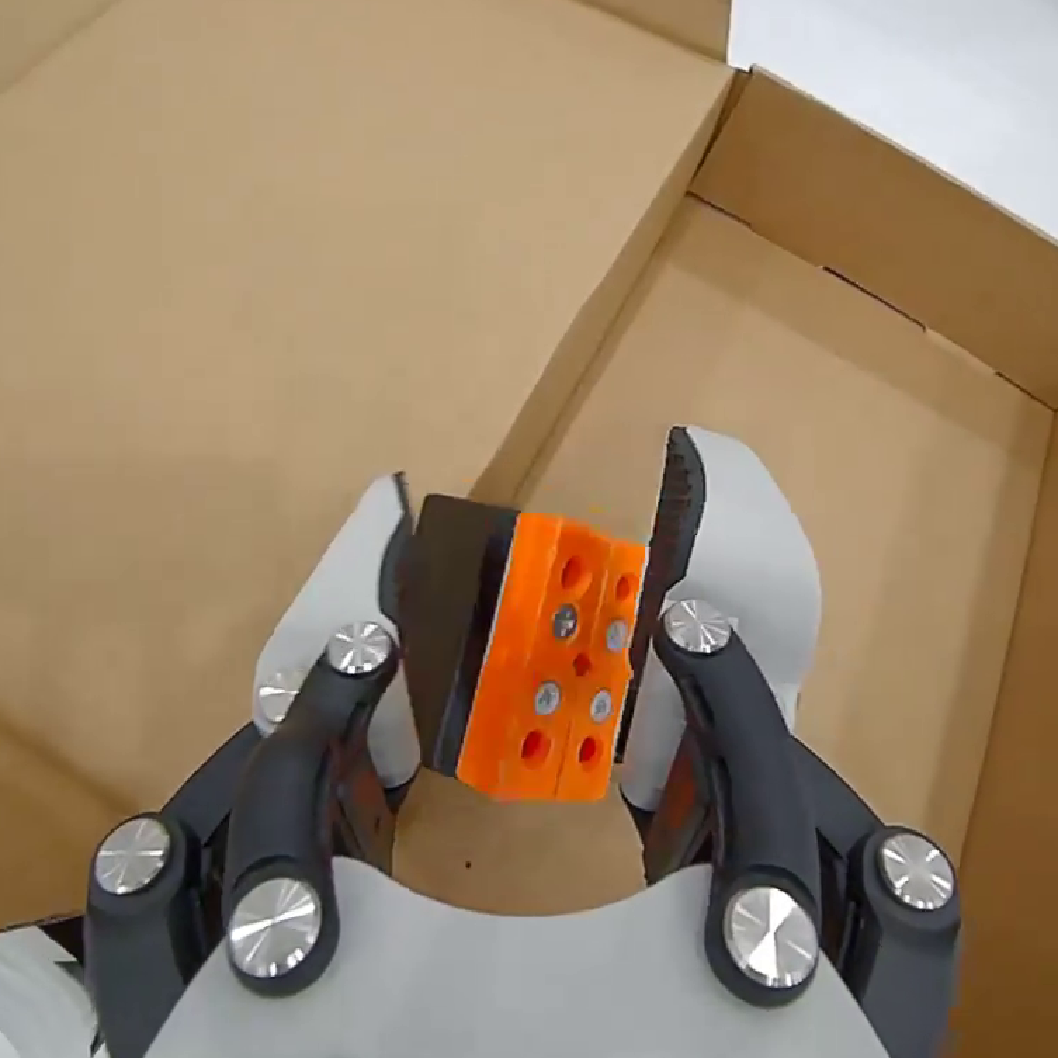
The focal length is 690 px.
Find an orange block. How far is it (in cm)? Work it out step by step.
Location: (554, 651)
Opposite edges: (526, 801), (591, 528)
Size in the image = sqrt((591 - 526)^2 + (801 - 528)^2) = 281 px
Actual size ≈ 5.4 cm
Depth = focal length * actual size / size in the image = 690 * 5.4 / 281 = 13.3 cm
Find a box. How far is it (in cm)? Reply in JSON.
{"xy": [842, 426], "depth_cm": 28.3}
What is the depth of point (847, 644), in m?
0.253
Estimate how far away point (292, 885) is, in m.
0.061
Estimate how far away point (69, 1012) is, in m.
0.174
